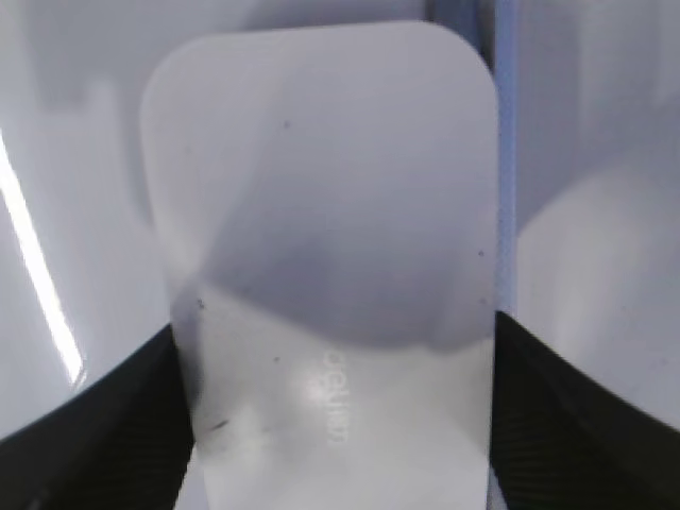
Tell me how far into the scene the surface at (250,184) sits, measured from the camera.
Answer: 9.1cm
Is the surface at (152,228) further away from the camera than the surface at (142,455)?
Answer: Yes
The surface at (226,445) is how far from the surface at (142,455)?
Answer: 2.2cm
